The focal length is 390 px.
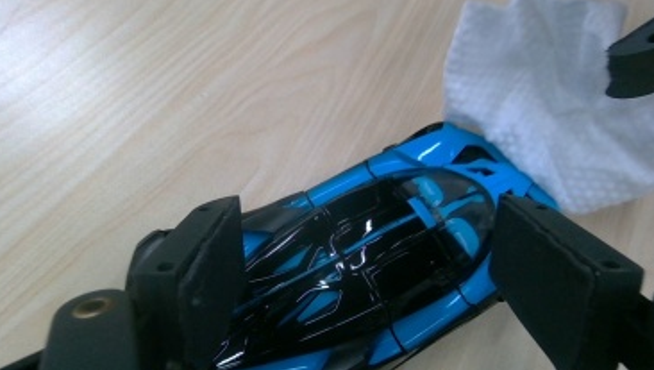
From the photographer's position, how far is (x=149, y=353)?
0.064m

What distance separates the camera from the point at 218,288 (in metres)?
0.082

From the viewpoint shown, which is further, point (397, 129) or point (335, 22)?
point (335, 22)

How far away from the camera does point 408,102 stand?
19.4cm

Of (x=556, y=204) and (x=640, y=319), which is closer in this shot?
(x=640, y=319)

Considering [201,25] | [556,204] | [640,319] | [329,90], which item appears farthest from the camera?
[201,25]

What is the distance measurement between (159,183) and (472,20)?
138 millimetres

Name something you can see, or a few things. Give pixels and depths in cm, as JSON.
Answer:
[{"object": "tabletop", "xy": [131, 97], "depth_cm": 19.1}]

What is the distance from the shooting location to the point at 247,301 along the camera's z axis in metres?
0.111

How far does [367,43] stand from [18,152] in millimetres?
177

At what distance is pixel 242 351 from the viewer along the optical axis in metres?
0.105

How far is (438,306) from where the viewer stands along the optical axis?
116 millimetres

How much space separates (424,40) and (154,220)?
0.170 metres

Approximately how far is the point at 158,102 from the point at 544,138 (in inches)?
6.73

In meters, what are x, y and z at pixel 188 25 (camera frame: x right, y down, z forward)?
(-0.078, -0.090, 0.221)

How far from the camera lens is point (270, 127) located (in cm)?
18.3

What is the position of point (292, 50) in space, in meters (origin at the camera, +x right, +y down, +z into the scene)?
(-0.019, -0.072, 0.212)

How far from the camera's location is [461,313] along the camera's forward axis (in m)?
0.117
